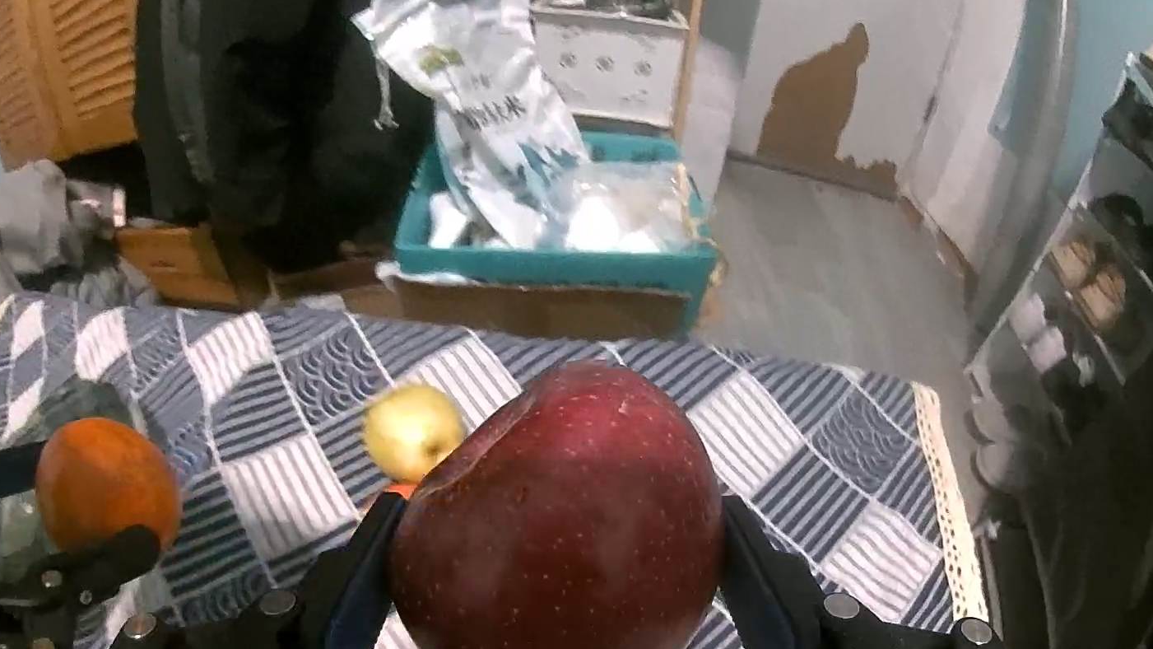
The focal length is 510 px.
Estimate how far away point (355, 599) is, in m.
0.076
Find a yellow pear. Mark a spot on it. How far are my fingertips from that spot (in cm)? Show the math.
Where the fingertips would meet: pixel (563, 513), depth ≈ 12.9 cm
Yellow pear: pixel (413, 425), depth ≈ 28.1 cm
Ahead = object depth - fingertip depth = 28.1 - 12.9 = 15.2 cm
Right of the fingertips ≈ -8.4 cm
Down from the fingertips ≈ -0.7 cm
Total distance = √(ahead² + right² + down²) = √(15.2² + (-8.4)² + (-0.7)²) = 17.4 cm
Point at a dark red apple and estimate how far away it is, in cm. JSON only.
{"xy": [555, 562], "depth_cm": 7.3}
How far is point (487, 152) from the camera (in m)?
0.529
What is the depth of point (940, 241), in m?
1.281
